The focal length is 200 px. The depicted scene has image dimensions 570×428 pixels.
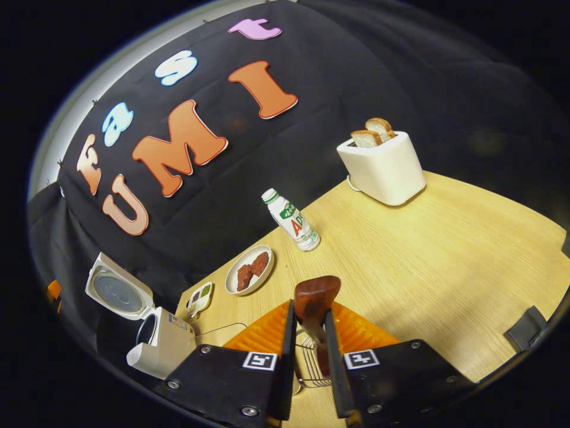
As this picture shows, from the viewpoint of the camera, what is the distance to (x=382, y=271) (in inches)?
11.23

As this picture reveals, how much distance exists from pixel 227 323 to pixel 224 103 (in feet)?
2.761

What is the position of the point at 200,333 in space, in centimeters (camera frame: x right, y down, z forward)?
(-29.3, 43.4, 45.6)

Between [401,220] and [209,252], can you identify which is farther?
[209,252]

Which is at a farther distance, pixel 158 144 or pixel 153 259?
pixel 153 259

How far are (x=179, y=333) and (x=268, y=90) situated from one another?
0.958m

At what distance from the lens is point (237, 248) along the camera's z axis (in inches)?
34.58

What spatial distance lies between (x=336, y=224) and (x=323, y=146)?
38.7 cm

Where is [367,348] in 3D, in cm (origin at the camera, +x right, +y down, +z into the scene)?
(4.0, 7.9, 6.6)

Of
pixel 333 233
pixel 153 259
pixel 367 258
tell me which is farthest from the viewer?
pixel 153 259

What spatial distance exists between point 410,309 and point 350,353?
211mm

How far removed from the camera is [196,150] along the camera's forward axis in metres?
0.657

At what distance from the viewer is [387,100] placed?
1.939 feet

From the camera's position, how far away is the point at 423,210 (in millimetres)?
320

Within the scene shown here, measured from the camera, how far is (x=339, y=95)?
59.5cm

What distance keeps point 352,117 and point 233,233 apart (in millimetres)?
763

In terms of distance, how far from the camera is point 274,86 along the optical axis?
0.572m

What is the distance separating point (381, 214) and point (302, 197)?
418mm

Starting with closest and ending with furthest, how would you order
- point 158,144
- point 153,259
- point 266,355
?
point 266,355, point 158,144, point 153,259

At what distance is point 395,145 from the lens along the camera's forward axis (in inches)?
11.55

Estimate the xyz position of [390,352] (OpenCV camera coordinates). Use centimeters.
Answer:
(4.6, 7.2, 5.3)

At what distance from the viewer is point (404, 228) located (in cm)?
32.3

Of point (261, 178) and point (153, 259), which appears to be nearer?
point (261, 178)
